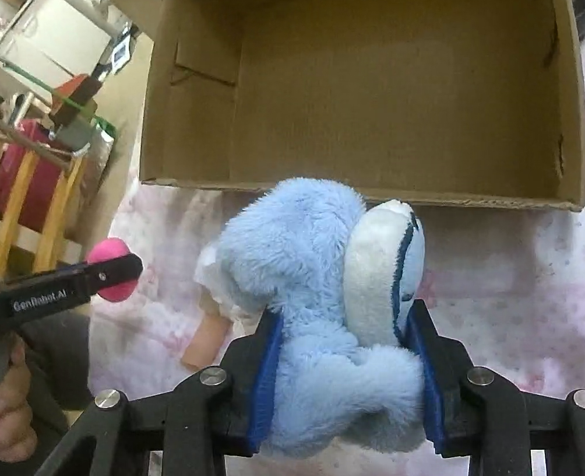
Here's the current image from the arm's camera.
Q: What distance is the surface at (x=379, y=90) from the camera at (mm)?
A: 248 mm
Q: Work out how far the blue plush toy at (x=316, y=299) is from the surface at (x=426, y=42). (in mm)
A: 219 mm
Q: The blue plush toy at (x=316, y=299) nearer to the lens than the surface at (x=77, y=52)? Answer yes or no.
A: yes
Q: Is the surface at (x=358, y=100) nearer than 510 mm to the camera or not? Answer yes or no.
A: yes
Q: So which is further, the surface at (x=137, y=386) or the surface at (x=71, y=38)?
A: the surface at (x=71, y=38)
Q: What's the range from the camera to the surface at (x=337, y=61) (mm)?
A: 265 mm
